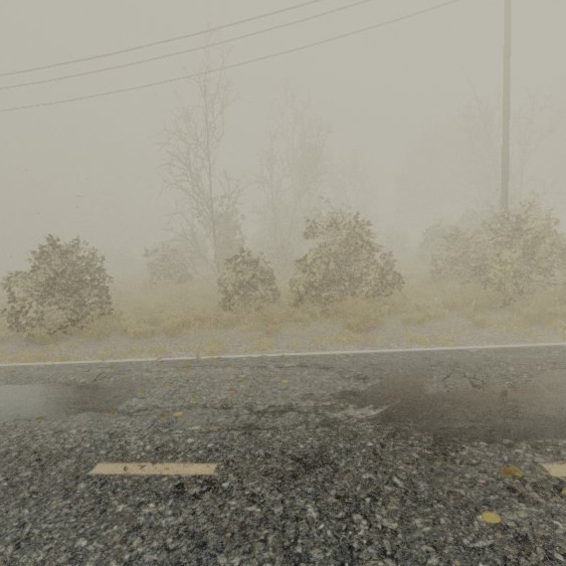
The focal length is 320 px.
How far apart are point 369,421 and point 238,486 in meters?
1.89

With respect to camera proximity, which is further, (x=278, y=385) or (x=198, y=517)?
(x=278, y=385)

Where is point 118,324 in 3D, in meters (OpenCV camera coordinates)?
(-5.84, 1.50, 11.49)

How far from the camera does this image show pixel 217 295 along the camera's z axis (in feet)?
47.6

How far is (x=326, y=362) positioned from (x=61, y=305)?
31.9ft

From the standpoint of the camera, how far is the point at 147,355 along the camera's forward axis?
27.1 feet

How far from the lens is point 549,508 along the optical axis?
9.00 ft

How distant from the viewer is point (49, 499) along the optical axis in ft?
11.3

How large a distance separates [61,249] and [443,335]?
11494 mm

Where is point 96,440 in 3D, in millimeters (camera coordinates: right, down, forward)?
(-2539, 2153, 4408)

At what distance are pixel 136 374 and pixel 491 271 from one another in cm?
1014

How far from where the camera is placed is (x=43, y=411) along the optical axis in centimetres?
537

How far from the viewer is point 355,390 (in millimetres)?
5116

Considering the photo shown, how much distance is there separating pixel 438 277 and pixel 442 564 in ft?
43.1

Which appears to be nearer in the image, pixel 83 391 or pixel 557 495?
pixel 557 495

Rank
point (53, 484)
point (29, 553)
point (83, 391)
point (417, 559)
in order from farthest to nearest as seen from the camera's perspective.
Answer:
point (83, 391) > point (53, 484) > point (29, 553) > point (417, 559)

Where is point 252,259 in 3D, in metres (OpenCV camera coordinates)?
(-1.12, -0.87, 11.76)

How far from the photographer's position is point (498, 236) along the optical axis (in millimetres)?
10166

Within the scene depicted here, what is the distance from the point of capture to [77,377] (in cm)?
678

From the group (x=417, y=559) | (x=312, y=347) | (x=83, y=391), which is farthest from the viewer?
(x=312, y=347)

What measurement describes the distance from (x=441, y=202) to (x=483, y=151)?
17642 millimetres

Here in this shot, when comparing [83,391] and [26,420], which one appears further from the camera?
[83,391]
